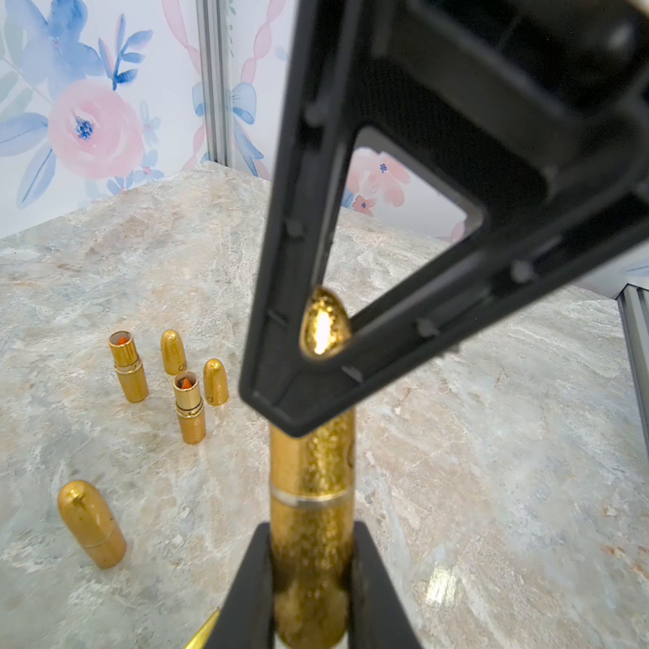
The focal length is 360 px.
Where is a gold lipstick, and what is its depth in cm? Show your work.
Location: (130, 372)
Edges: (119, 331), (137, 402)
Span in the image = √((137 - 119)² + (402 - 331)²) = 73 px
Physical span ≈ 6.0 cm
Depth = focal length × physical span / span in the image = 360 × 6.0 / 73 = 29.6 cm
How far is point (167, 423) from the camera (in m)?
0.29
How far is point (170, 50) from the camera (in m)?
0.57
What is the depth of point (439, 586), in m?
0.23
